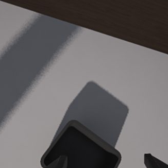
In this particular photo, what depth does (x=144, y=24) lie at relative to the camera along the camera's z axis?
1.802 metres

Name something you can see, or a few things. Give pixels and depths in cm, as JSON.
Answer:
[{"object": "bin", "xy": [82, 152], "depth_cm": 35.3}]

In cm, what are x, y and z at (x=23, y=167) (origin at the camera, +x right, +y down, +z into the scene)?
(-11.7, 16.5, 33.3)

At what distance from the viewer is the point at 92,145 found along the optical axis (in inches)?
14.19

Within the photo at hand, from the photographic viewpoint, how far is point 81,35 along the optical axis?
18.43 inches

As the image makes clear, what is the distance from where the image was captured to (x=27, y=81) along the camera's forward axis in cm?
39.7

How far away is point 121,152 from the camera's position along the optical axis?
0.365m

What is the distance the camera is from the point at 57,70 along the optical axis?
418mm

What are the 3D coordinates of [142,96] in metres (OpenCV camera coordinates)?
(0.160, 0.034, 0.424)

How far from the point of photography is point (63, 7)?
1.710 m

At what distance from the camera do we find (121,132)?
38.2cm
